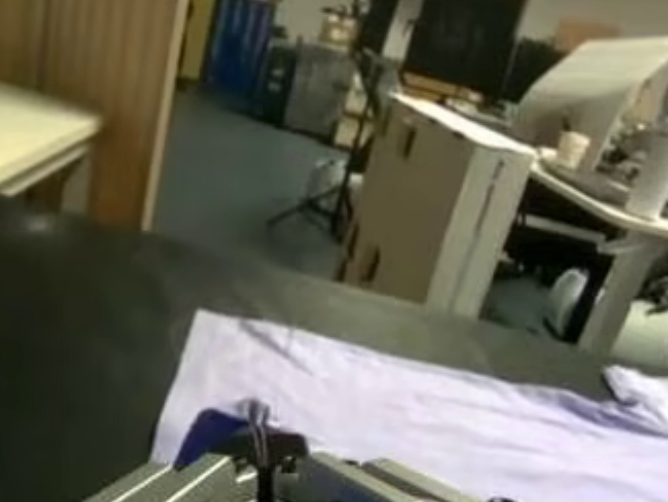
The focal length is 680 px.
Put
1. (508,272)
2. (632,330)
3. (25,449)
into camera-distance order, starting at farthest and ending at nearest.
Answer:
(508,272) > (632,330) > (25,449)

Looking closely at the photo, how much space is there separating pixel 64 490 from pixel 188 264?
1.010 feet

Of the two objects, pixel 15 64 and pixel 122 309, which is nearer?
pixel 122 309

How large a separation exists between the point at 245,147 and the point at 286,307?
4741 millimetres

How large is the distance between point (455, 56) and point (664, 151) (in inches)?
38.52

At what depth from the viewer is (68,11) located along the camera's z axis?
1.27 meters

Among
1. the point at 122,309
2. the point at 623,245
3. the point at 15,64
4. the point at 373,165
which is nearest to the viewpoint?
the point at 122,309

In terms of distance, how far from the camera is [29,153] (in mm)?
809

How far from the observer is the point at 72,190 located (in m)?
1.16

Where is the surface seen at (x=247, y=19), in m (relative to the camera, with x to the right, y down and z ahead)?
(-0.883, -2.307, 6.800)

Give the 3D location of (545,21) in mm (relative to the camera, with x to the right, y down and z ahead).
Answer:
(2047, -2254, 7150)

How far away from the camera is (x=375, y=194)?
1782 mm

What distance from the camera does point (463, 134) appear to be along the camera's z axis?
4.249 ft

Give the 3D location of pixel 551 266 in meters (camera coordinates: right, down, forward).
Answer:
(1.231, 0.095, 4.120)

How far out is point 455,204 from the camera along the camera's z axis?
1.27 metres

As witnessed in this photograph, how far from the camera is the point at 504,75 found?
2224mm

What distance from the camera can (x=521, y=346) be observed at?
0.63 meters

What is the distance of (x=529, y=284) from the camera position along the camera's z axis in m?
3.84

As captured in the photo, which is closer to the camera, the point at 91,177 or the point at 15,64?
the point at 91,177

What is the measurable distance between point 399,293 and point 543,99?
1.69 metres

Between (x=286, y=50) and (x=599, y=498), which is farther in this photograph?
(x=286, y=50)

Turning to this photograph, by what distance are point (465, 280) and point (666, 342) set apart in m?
1.95

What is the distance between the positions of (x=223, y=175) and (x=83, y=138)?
3.26 m
